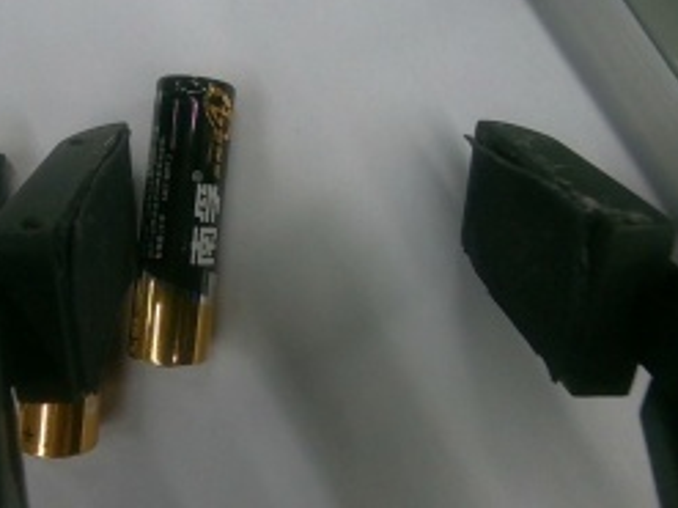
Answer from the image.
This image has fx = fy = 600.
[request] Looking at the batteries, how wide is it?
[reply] 1.3 cm
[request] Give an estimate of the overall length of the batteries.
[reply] 4.9 cm
